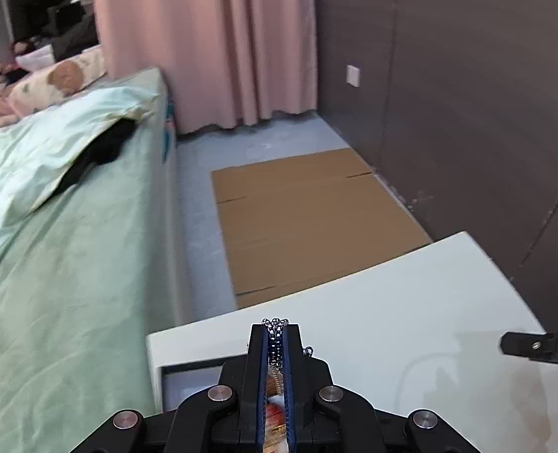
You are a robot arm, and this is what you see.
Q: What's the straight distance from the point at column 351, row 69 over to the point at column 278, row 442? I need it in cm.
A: 138.9
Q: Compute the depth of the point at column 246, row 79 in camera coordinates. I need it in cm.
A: 138.5
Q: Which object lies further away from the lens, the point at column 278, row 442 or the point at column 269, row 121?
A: point at column 269, row 121
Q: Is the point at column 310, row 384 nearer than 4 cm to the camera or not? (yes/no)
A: No
